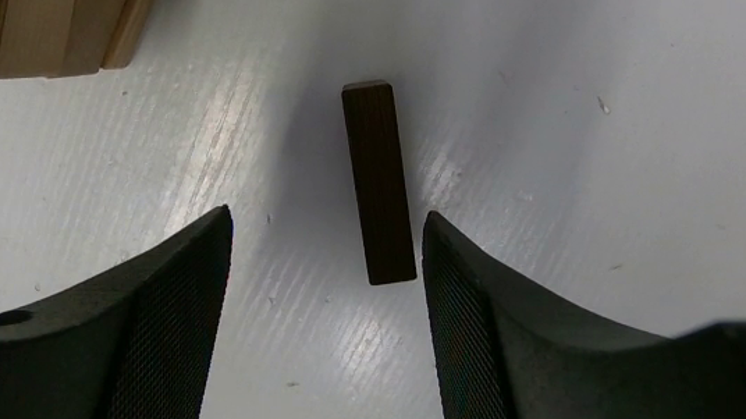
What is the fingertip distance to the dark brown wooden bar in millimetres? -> 21 millimetres.
